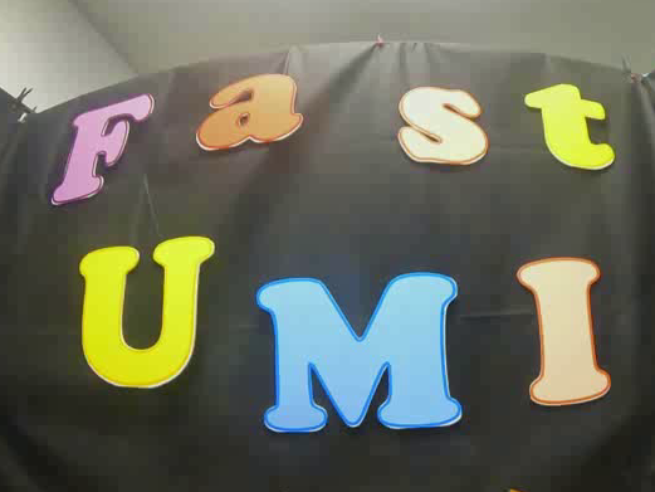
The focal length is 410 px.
The picture puts the spot at x=617, y=253 at a depth of fifty-nine centimetres.
From where the picture was taken, the spot at x=278, y=142 is about seventy-four centimetres away.
The range from the camera to the spot at x=475, y=209 is sixty-six centimetres.
Measured from the camera, the spot at x=146, y=395 is sixty-five centimetres away.
Of the spot at x=630, y=305 and the spot at x=208, y=118, the one farther from the camera is the spot at x=208, y=118.
Seen from the camera, the spot at x=567, y=106 lies at a depth of sixty-nine centimetres.
The distance separating the spot at x=208, y=118 and the spot at x=617, y=253 is roughly eighty-four centimetres.
